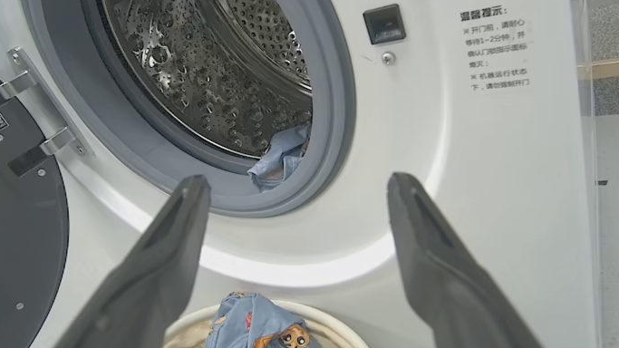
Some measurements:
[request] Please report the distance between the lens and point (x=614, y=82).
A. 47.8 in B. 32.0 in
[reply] B
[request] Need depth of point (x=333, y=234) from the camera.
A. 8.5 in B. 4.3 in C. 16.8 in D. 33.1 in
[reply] C
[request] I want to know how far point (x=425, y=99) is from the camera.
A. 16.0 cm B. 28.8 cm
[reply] B
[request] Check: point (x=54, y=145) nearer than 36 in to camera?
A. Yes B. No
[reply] A
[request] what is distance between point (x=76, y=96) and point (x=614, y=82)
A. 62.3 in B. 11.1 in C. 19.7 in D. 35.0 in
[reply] D
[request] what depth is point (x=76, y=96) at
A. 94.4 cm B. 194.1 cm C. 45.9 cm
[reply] C
